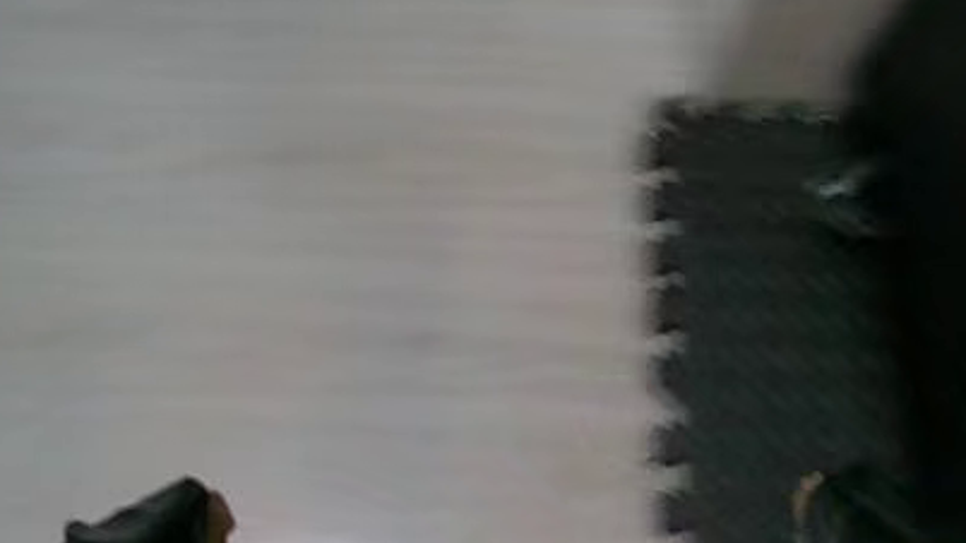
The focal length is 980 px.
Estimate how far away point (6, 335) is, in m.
0.790
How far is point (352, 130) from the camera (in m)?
0.876
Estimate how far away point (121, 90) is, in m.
0.905
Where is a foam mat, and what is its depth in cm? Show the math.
Location: (762, 436)
Opposite edges: (647, 445), (896, 439)
Apparent span = sqrt((896 - 647)^2 + (445 - 439)^2) = 249 px
Real span: about 18.2 cm
Distance from the camera = focal length * real span / apparent span = 980 * 18.2 / 249 = 71.6 cm
